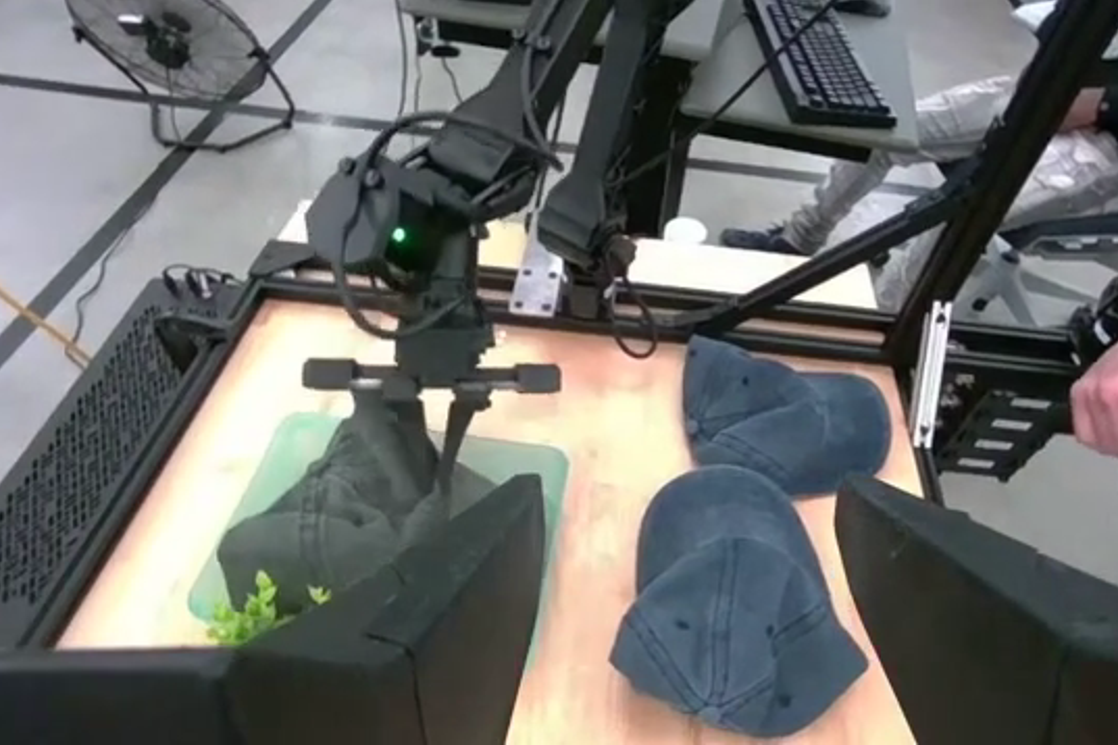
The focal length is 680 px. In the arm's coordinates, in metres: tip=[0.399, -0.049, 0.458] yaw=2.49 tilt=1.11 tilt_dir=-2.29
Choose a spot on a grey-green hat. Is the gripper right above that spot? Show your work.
Grey-green hat: at (344, 515)
Where the gripper would land: below the image
Error right in the image ≈ -0.163 m
Error up in the image ≈ 0.187 m
Image right, in the arm's axes = (cos(yaw), sin(yaw)) = (cos(2.49), sin(2.49)) = (-0.795, 0.606)
Image up, in the arm's axes = (-sin(yaw), cos(yaw)) = (-0.606, -0.795)
Move = error right × image right + error up × image up = -0.163 × (-0.795, 0.606) + 0.187 × (-0.606, -0.795) = (0.016, -0.247) m
Target = tip + move = (0.399, -0.049) + (0.016, -0.247) = (0.415, -0.296) m
Distance to move = √(0.016² + (-0.247)²) = 0.248 m
Lined up (within 0.02 m)? 0.248 ≥ 0.02, so no
